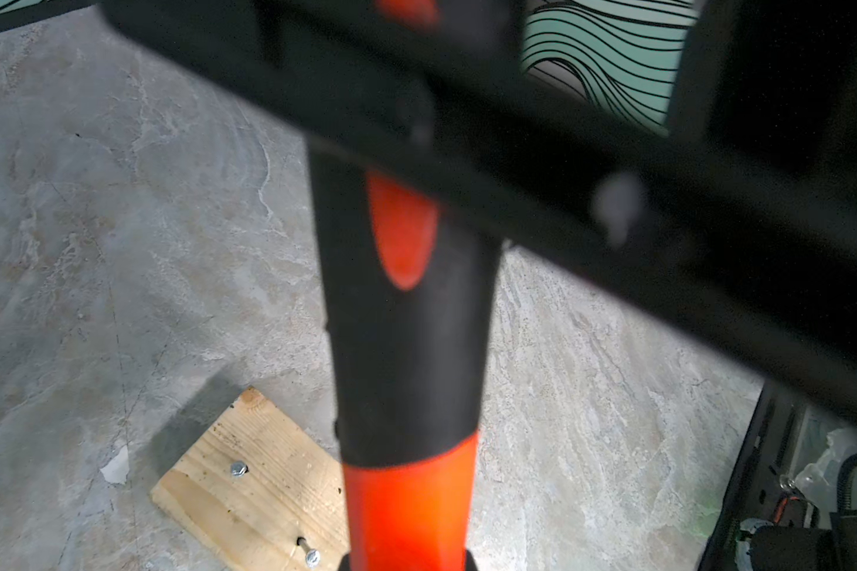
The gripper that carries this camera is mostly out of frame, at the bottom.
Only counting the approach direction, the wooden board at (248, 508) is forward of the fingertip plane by 10.1 centimeters.
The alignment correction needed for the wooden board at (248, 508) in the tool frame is 9.1 centimeters left and 9.4 centimeters down.
